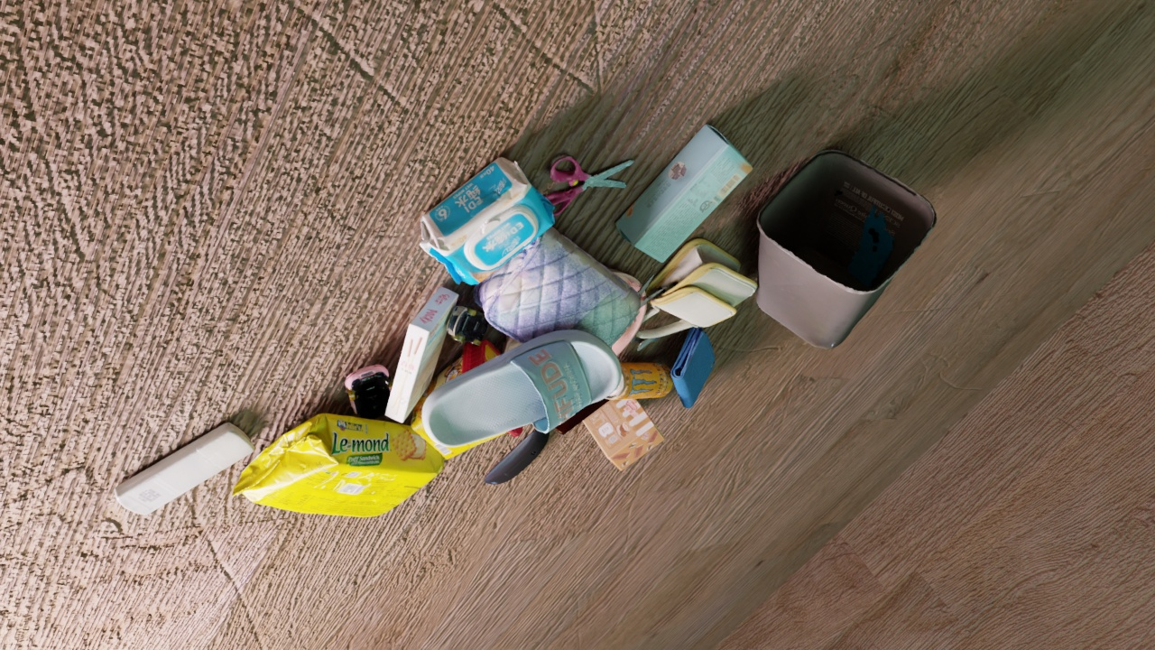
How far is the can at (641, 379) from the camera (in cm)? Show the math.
Edges: (617, 390), (672, 390)
Real size parallel to the image plane ~ 8.7 cm
Size in pixels = 672 - 617 = 55 px
Focal length ~ 830 px
Depth = focal length * real size / size in pixels = 830 * 8.7 / 55 = 131.3 cm
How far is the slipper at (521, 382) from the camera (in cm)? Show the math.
Edges: (431, 440), (611, 349)
Real size parallel to the image plane ~ 23.7 cm
Size in pixels = sqrt((611 - 431)**2 + (440 - 349)**2) = 202 px
Depth = focal length * real size / size in pixels = 830 * 23.7 / 202 = 97.4 cm
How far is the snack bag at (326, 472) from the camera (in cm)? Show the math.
Edges: (256, 457), (436, 476)
Real size parallel to the image plane ~ 23.3 cm
Size in pixels = sqrt((436 - 256)**2 + (476 - 457)**2) = 181 px
Depth = focal length * real size / size in pixels = 830 * 23.3 / 181 = 106.8 cm
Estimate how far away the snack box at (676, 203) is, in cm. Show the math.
Edges: (731, 143), (633, 246)
Real size parallel to the image plane ~ 18.0 cm
Size in pixels = sqrt((731 - 633)**2 + (246 - 143)**2) = 142 px
Depth = focal length * real size / size in pixels = 830 * 18.0 / 142 = 105.2 cm
